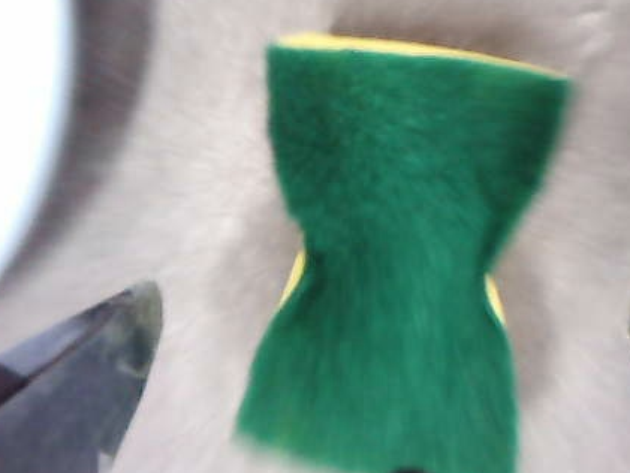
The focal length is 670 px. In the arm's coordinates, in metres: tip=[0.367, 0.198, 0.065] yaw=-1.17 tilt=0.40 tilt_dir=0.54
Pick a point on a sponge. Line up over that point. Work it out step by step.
Sponge: pixel (397, 259)
Where the gripper would land: (402, 287)
Offset right in the image ≈ -0.001 m
Offset up in the image ≈ 0.006 m
Image right, in the arm's axes = (cos(yaw), sin(yaw)) = (cos(-1.17), sin(-1.17)) = (0.390, -0.921)
Image up, in the arm's axes = (-sin(yaw), cos(yaw)) = (0.921, 0.390)
Move = offset right · image right + offset up · image up = -0.001 · (0.390, -0.921) + 0.006 · (0.921, 0.390) = (0.005, 0.003) m
Goal = tip + move = (0.367, 0.198) + (0.005, 0.003) = (0.372, 0.201) m
Length of the move = √(0.005² + 0.003²) = 0.006 m
Already lined up (within 0.02 m)? 0.006 < 0.02, so yes
